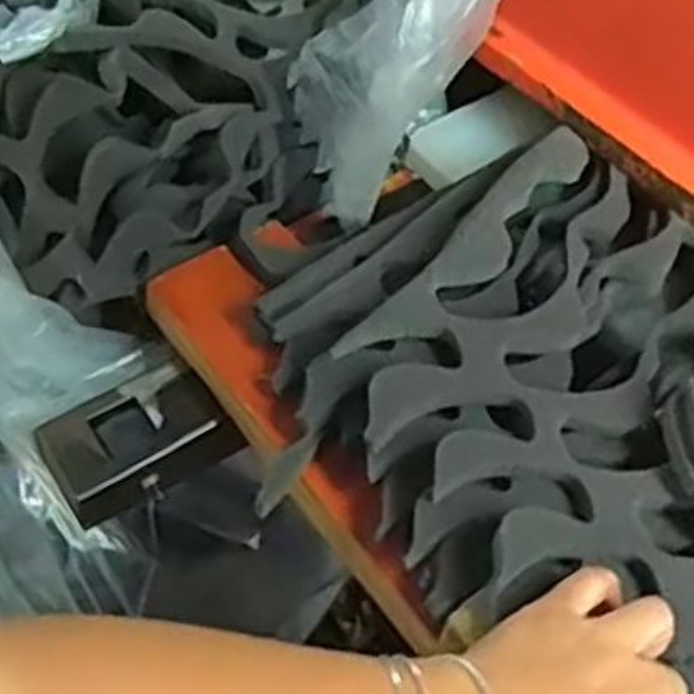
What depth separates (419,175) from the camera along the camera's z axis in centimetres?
79.5

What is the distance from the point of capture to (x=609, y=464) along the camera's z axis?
56.0 cm

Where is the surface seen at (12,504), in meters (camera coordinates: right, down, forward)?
(-0.264, 0.123, 0.788)

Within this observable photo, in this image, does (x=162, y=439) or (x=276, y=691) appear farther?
(x=162, y=439)

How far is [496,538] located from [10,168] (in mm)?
378

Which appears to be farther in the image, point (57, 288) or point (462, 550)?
point (57, 288)

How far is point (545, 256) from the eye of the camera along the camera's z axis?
0.69 m

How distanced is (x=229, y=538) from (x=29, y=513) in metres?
0.16

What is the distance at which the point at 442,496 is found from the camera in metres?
0.55

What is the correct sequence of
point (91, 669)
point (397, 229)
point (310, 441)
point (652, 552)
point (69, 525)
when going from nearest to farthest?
1. point (91, 669)
2. point (652, 552)
3. point (310, 441)
4. point (397, 229)
5. point (69, 525)

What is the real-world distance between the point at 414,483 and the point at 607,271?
200 mm

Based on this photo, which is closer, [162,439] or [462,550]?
[462,550]

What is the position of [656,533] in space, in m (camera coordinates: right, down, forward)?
(0.164, 0.098, 0.536)

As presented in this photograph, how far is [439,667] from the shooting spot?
1.464 ft

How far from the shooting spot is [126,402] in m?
0.65

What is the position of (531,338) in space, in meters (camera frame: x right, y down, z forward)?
(0.111, -0.006, 0.591)

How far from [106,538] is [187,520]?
0.07 meters

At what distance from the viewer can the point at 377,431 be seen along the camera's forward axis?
56.1cm

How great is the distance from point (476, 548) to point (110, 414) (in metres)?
0.26

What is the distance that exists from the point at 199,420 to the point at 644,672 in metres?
0.32

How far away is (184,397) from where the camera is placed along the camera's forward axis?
0.66 meters

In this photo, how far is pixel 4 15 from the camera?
0.60 meters

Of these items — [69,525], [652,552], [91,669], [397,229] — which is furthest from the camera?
[69,525]
